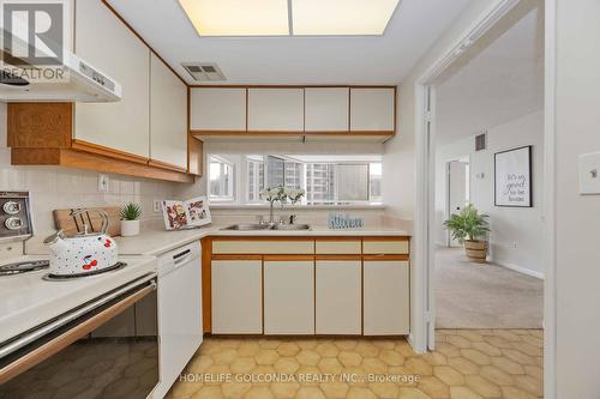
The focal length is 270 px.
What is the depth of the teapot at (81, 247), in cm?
102.0
